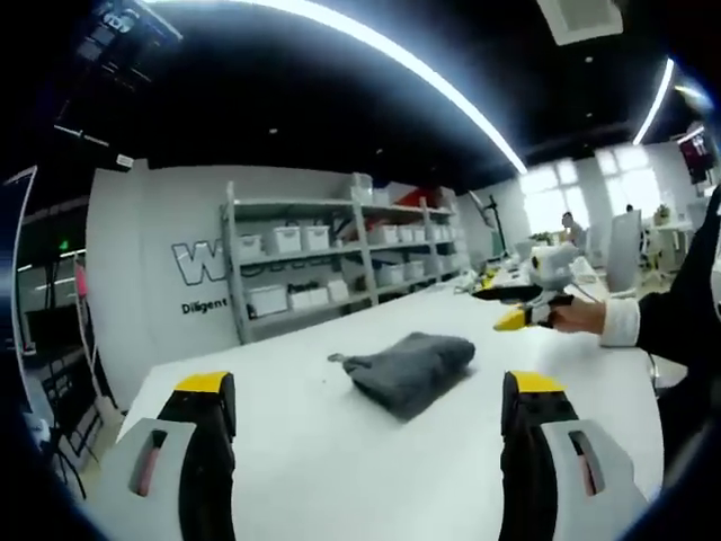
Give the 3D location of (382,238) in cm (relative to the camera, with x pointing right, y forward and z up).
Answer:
(24.1, 323.7, 42.3)

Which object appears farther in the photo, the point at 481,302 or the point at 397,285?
the point at 397,285

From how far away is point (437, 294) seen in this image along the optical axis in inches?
54.86

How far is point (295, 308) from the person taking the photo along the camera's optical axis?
245.1 cm

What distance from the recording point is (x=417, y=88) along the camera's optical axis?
2090 mm

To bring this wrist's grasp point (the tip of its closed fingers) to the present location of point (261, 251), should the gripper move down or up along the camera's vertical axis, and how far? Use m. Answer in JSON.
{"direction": "up", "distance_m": 0.231}

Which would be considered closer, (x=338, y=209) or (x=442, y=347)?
(x=442, y=347)

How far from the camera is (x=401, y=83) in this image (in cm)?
199.2

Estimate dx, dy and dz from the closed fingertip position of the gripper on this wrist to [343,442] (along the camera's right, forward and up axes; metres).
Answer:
(-0.026, 0.128, -0.176)

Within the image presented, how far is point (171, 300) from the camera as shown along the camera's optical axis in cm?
185.7

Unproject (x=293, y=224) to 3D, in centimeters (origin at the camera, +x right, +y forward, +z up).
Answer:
(-90.7, 290.9, 56.6)

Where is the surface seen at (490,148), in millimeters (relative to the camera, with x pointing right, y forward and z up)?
(2364, 3611, 2275)

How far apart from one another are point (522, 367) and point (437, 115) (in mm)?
3318

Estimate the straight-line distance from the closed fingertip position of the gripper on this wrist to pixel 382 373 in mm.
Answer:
246

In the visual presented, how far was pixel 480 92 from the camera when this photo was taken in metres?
2.185

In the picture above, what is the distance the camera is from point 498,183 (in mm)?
5045

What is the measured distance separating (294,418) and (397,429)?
0.565 ft

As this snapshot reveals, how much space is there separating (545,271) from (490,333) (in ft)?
0.936

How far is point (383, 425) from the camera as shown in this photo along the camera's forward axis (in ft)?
0.923

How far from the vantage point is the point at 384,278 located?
3.385 metres

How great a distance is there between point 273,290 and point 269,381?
191.7cm

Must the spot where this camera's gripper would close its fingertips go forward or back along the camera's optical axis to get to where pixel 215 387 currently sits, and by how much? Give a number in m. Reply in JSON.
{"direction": "back", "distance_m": 0.040}

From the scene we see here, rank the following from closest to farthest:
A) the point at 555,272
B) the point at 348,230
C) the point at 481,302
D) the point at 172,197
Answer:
the point at 555,272
the point at 481,302
the point at 172,197
the point at 348,230

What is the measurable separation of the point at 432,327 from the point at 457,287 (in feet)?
2.104

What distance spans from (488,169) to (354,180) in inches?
138.07

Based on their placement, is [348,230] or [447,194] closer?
[348,230]

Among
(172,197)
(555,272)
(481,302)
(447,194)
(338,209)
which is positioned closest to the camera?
(555,272)
